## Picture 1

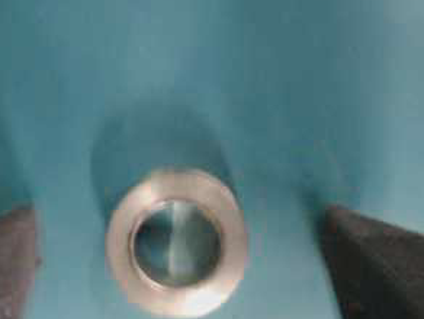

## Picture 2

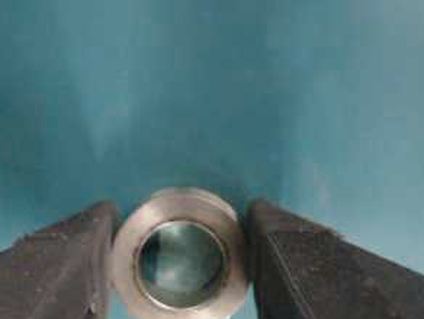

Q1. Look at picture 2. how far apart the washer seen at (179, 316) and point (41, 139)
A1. They're about 4.2cm apart.

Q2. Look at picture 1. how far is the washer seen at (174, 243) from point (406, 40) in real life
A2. Looks like 5.3cm.

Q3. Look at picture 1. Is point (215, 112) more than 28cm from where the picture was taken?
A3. no

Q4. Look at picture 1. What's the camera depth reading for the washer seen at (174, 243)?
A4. I'd estimate 16.2cm.

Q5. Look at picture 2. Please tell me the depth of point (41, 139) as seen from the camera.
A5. Somewhere near 15.4cm.

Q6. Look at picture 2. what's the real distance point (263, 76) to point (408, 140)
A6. roughly 2.7cm

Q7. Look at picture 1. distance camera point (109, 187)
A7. Its depth is about 16.0cm.

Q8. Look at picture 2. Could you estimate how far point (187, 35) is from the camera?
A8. 15.3cm.

